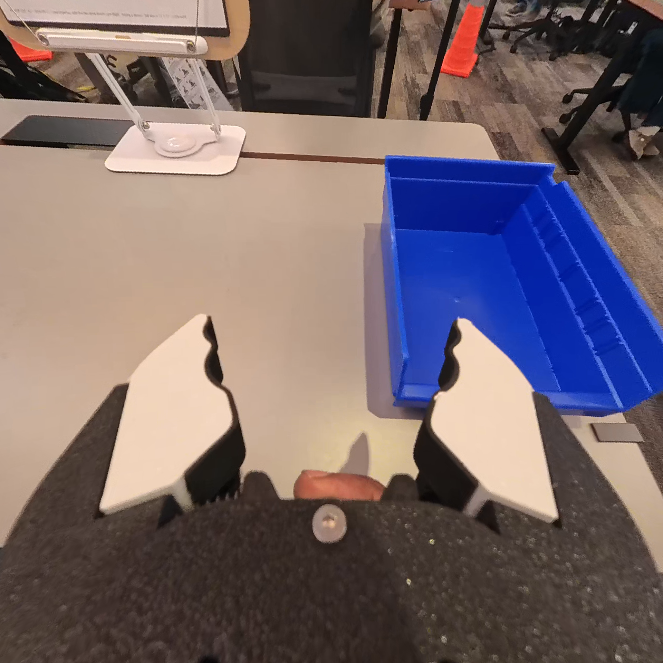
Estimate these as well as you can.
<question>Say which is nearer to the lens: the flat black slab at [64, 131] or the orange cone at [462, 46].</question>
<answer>The flat black slab.</answer>
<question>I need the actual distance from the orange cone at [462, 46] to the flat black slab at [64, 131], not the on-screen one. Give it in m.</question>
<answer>3.298 m.</answer>
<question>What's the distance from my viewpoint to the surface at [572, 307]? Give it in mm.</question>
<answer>300 mm.</answer>
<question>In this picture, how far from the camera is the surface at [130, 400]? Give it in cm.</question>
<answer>7.7 cm.</answer>
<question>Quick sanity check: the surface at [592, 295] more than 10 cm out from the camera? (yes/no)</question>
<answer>Yes.</answer>
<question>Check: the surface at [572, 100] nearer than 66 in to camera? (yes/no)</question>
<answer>No.</answer>
